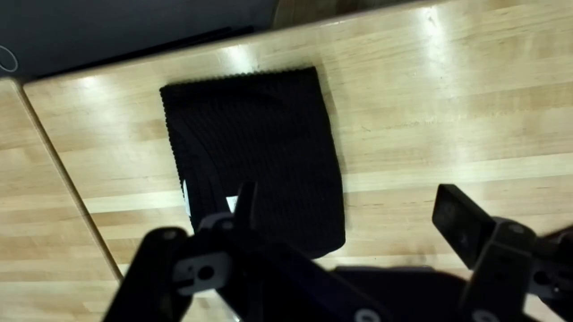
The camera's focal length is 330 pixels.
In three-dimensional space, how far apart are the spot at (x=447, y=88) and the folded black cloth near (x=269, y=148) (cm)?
20.0 centimetres
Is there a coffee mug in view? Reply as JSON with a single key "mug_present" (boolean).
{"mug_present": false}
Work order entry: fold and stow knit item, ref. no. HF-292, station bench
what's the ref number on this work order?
HF-292
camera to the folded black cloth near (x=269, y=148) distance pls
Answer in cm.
38.0 centimetres
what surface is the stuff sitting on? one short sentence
It's on a light wooden tabletop with a butcher-block look.
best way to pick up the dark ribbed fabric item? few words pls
Pinch a folded edge and lift gently
